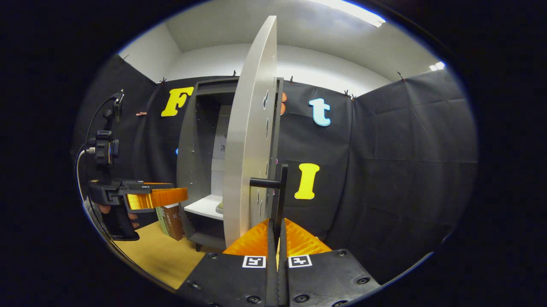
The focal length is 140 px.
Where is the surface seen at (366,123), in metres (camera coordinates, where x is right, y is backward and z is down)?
(0.731, -0.871, -0.304)

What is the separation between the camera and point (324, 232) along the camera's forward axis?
1.008 m

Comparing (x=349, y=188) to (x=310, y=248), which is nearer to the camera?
(x=310, y=248)

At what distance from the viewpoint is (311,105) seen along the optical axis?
994 millimetres

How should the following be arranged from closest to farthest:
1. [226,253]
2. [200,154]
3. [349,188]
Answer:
[226,253] → [200,154] → [349,188]

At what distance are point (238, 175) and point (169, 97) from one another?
1.183 metres

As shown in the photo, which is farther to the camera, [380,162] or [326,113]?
[326,113]

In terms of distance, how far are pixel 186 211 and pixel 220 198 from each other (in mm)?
194

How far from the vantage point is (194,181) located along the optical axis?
0.501 m

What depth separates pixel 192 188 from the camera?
0.485m

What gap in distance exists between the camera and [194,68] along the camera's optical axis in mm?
868

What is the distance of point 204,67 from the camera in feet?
2.938

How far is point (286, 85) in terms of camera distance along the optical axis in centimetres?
100.5

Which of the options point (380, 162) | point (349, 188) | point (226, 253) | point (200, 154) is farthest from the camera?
point (349, 188)

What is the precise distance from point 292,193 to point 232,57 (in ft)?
4.942

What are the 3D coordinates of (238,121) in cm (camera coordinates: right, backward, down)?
(-3.2, -11.8, -3.7)

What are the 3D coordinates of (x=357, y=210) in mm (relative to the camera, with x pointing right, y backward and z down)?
(643, -835, 468)

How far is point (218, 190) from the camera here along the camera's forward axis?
64.1 cm

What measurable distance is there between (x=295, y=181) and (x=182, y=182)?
0.707 m

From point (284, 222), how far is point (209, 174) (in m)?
0.594

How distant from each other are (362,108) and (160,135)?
163.8cm

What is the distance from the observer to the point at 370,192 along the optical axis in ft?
2.511

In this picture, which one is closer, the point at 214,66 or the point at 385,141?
the point at 385,141
